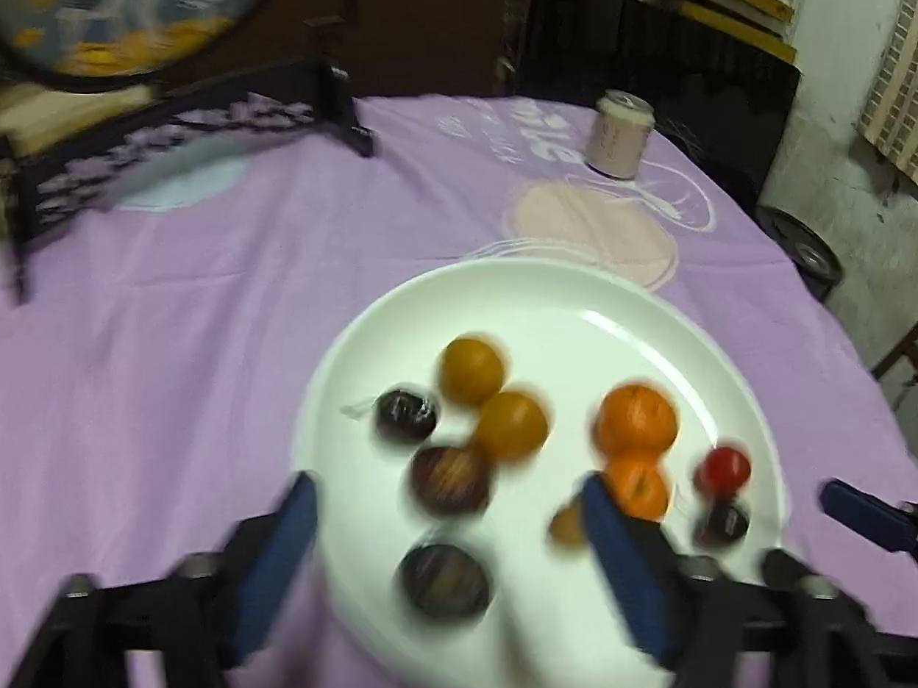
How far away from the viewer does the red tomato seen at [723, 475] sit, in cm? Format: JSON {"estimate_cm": 19.7}
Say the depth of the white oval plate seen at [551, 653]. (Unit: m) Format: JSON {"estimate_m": 0.164}
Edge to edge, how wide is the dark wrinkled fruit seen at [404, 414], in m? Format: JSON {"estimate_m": 0.030}
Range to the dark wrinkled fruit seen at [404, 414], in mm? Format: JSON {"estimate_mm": 206}
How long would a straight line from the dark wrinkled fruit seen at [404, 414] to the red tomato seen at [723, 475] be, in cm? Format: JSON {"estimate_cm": 16.6}
